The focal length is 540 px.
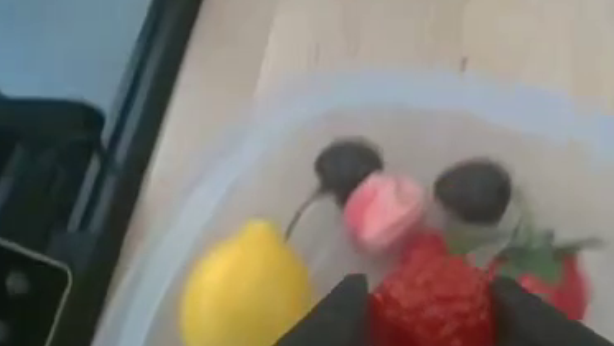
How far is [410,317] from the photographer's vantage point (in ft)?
0.298

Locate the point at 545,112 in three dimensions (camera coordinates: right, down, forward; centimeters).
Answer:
(9.6, -2.4, 20.6)

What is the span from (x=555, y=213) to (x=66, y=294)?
0.200 metres

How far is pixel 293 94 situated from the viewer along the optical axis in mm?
258

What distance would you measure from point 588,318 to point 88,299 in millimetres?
205

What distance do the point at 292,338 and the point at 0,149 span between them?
215mm

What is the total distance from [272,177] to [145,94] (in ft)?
0.298

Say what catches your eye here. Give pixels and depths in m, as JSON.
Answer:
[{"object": "red strawberry", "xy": [562, 280], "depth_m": 0.141}, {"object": "yellow lemon", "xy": [244, 297], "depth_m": 0.167}]

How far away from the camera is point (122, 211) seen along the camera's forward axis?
0.860ft

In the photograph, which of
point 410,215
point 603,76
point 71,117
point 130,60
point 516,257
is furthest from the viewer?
point 130,60

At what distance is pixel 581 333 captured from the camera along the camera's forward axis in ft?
0.230

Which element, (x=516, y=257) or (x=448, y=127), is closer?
(x=516, y=257)

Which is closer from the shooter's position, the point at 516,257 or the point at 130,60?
the point at 516,257

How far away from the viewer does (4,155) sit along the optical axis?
0.788 ft

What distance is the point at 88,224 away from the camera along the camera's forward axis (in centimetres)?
26.0

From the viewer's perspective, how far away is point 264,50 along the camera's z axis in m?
0.280

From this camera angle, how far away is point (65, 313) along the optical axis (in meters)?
0.233

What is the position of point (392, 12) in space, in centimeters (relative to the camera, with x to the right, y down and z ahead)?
(4.2, -7.7, 26.1)
